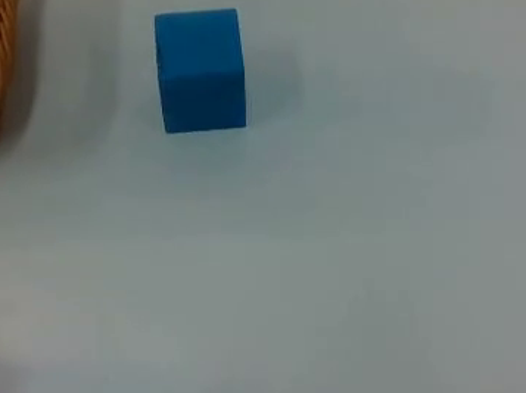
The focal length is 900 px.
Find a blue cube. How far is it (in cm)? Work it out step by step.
Pixel: (201, 62)
Opposite edges: (196, 13), (205, 130)
Size in the image = sqrt((205 - 196)^2 + (130 - 13)^2) = 117 px
Actual size ≈ 6.7 cm
Distance from the camera = focal length * actual size / size in the image = 900 * 6.7 / 117 = 51.5 cm
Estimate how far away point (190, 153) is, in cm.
52.9
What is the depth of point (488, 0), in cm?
58.9
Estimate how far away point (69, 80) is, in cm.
56.4
